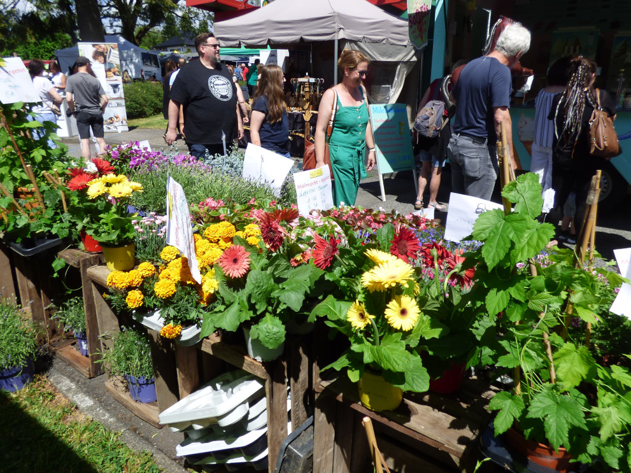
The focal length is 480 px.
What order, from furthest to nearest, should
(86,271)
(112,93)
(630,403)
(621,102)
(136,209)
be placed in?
1. (112,93)
2. (621,102)
3. (136,209)
4. (86,271)
5. (630,403)

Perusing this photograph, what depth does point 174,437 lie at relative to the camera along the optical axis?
2419 millimetres

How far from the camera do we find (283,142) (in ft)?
14.6

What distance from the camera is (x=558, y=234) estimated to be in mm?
4787

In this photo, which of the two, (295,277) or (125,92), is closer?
(295,277)

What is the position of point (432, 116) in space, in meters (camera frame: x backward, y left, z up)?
(-5.06, -1.23, 1.28)

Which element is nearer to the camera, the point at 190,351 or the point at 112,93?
the point at 190,351

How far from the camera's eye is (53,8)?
2251 cm

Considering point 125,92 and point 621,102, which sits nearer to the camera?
point 621,102

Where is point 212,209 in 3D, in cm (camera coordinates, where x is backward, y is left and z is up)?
(-216, 47, 12)

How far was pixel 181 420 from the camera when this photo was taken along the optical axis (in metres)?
1.87

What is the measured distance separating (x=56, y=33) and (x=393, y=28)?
27.6 m

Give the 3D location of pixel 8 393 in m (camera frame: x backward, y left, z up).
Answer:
(-2.71, 1.73, -0.88)

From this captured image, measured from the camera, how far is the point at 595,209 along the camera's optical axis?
1.32 meters

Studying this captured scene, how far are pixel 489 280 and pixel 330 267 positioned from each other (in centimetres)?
60

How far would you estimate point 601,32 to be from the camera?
658cm

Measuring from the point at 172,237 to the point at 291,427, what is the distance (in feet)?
2.82

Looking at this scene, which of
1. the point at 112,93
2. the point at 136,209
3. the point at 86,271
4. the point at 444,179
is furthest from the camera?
the point at 112,93

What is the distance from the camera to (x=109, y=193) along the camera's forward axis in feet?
7.47

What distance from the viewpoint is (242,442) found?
1.93 meters

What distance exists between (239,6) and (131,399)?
11681mm

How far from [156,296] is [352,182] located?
2043 mm

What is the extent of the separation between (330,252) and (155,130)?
1304 centimetres
